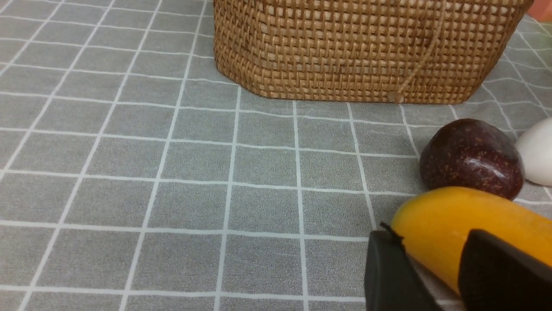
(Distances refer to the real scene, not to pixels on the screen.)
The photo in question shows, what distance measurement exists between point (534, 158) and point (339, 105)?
0.15m

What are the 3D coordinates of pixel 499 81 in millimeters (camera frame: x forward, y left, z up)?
(398, -225, 80)

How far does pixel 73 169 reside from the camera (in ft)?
0.84

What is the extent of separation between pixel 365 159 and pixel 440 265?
0.11 metres

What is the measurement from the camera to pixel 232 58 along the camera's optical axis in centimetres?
32.6

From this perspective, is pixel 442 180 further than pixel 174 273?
Yes

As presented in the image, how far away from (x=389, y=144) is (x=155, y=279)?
0.20 meters

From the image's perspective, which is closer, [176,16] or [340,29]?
[340,29]

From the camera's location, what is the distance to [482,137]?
0.805ft

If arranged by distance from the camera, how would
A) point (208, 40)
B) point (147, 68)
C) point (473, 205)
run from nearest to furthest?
point (473, 205) < point (147, 68) < point (208, 40)

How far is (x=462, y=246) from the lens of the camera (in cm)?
19.4

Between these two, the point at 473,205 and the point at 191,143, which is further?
the point at 191,143

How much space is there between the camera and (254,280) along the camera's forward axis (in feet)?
0.71

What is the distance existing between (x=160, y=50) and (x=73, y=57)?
75 millimetres

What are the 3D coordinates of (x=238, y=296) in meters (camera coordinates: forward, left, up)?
(0.208, 0.021, -0.073)

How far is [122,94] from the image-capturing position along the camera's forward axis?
31.6cm

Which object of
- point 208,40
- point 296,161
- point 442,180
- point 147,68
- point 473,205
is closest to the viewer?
point 473,205

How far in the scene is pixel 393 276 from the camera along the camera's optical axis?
0.285ft

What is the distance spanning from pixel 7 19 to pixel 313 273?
383 millimetres

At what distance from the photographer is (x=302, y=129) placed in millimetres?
311

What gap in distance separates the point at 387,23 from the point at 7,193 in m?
0.28

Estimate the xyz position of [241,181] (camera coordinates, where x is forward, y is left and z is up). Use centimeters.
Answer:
(26.5, 2.5, -1.4)

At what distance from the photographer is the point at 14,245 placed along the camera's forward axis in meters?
0.21
